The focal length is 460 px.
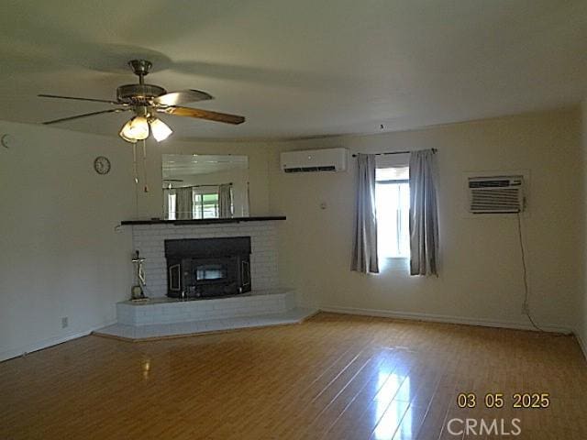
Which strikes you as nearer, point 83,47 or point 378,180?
point 83,47

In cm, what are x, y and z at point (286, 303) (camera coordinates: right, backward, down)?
(-9, -622, 112)

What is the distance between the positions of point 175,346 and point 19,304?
161cm

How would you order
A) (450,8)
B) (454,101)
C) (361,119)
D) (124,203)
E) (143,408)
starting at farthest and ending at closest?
(124,203) > (361,119) > (454,101) > (143,408) > (450,8)

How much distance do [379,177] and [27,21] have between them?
4.39 m

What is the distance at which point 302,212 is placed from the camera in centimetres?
646

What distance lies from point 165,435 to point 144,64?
2.34 metres

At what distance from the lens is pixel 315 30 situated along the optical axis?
2.51 metres

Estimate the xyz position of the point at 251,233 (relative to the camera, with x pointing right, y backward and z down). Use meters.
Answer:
(-0.59, -6.55, 0.19)

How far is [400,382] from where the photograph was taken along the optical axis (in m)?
3.71

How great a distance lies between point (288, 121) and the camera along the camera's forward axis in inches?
199

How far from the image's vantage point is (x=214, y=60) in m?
2.95

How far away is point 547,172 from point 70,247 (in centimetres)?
531

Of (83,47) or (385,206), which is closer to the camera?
(83,47)

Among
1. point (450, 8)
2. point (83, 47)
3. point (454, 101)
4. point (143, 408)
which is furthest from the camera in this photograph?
point (454, 101)

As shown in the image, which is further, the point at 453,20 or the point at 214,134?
the point at 214,134

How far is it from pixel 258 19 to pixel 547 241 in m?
4.12

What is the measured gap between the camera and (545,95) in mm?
4152

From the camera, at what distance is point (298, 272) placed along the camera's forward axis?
650cm

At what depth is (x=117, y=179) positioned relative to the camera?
5848 millimetres

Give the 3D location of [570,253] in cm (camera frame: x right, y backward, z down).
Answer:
(292, -489, 35)

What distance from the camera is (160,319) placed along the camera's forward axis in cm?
569

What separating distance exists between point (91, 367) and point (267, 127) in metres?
3.10
